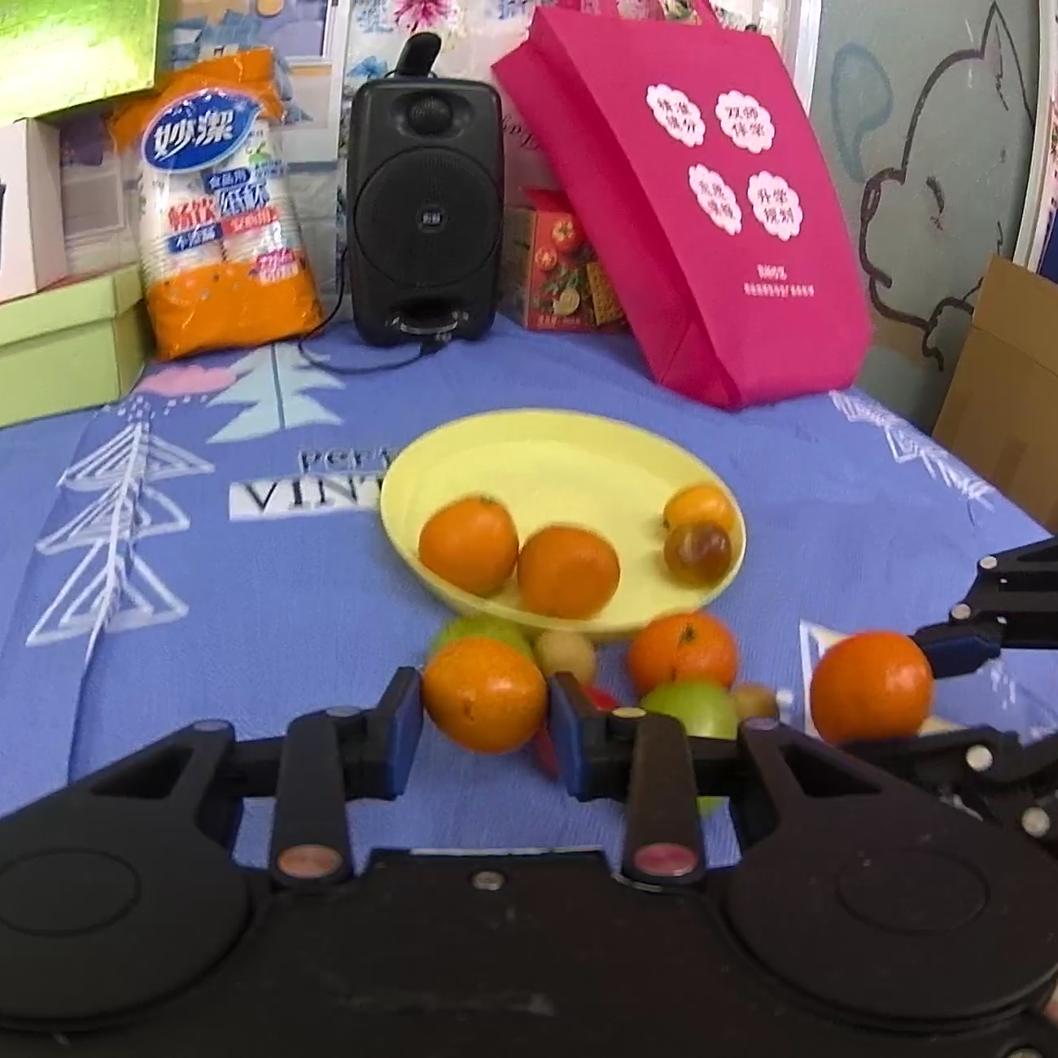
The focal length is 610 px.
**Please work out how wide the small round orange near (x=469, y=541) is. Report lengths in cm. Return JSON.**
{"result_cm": 3.9}

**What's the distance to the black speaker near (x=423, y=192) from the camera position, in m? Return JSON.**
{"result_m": 0.420}

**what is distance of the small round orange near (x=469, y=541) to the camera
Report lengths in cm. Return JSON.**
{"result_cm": 24.4}

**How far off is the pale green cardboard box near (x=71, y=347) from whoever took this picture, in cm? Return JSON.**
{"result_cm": 34.7}

